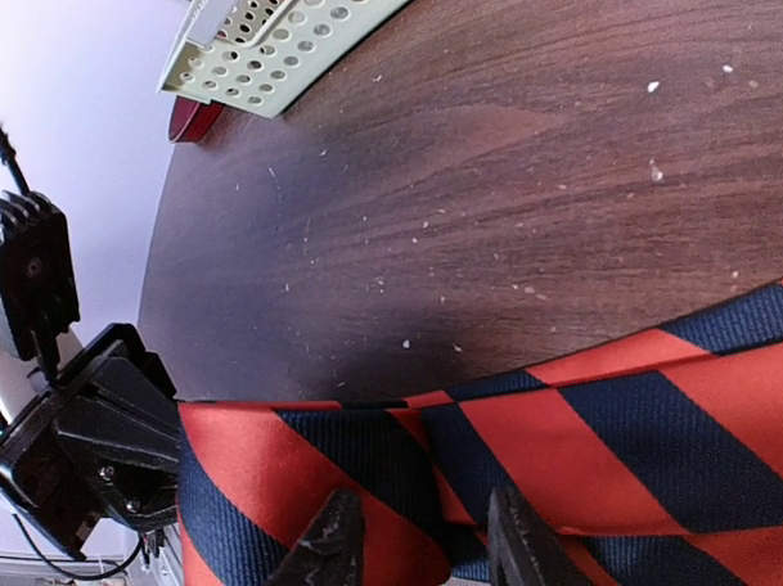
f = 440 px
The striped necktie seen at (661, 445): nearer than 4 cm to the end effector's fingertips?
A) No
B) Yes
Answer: A
